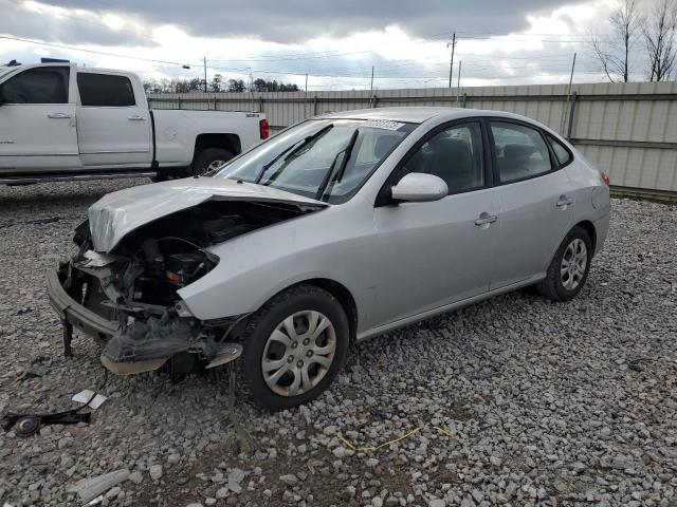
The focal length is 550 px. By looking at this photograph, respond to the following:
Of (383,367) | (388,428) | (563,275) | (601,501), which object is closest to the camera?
(601,501)

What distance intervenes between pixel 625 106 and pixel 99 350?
11015 mm

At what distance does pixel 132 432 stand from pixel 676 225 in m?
8.62

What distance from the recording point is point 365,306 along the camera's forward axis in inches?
132

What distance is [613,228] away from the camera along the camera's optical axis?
817 centimetres

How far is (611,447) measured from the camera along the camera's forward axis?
2936mm

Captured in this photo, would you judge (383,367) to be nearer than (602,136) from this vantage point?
Yes

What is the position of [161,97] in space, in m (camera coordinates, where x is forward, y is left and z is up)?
(22.28, 7.18, 6.32)

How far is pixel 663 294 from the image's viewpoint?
210 inches

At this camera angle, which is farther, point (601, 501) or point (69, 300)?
point (69, 300)

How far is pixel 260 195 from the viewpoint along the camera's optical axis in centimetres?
305

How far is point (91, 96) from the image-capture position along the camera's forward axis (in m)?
8.52

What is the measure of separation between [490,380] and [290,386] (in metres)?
1.38

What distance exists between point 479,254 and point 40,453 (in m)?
2.93

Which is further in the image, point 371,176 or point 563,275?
point 563,275

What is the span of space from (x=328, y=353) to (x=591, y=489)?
149 cm

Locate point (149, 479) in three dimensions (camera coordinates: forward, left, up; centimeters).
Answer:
(263, 90, -108)

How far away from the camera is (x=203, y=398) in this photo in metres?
3.26

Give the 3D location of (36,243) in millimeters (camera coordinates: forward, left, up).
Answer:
(6754, 3708, 123)

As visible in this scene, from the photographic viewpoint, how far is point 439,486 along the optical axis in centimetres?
264

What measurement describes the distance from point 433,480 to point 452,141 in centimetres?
229

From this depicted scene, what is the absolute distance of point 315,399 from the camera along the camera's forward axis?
3.26m

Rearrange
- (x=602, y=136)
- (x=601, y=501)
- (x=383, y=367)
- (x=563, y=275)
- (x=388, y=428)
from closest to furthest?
1. (x=601, y=501)
2. (x=388, y=428)
3. (x=383, y=367)
4. (x=563, y=275)
5. (x=602, y=136)
